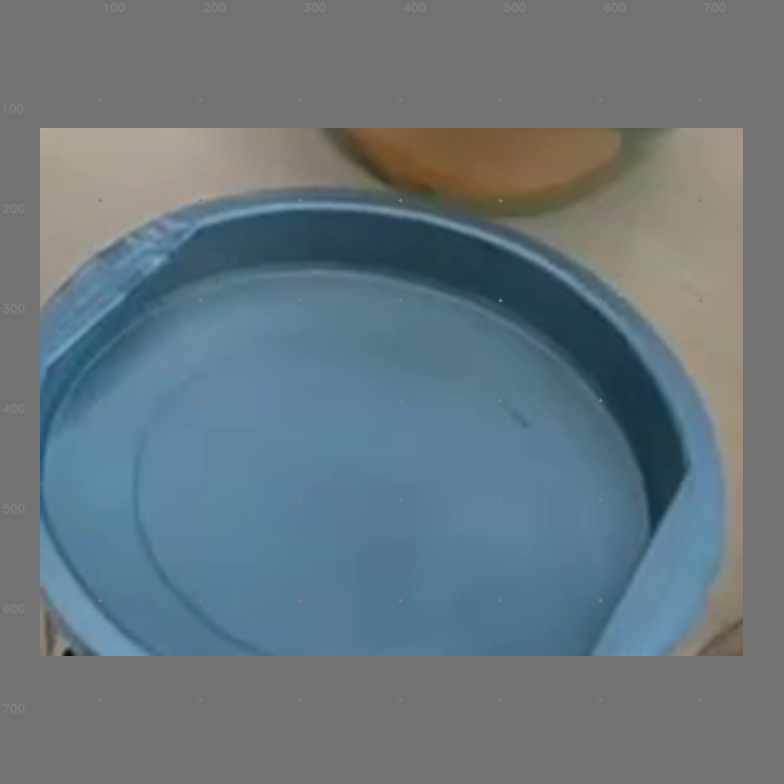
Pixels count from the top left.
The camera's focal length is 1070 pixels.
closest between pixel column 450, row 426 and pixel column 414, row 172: pixel column 450, row 426
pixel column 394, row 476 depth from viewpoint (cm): 9.2
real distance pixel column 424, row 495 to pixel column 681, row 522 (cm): 2.0
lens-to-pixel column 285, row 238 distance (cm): 9.6
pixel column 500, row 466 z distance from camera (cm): 9.3
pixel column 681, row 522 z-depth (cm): 8.5
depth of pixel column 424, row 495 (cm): 9.1
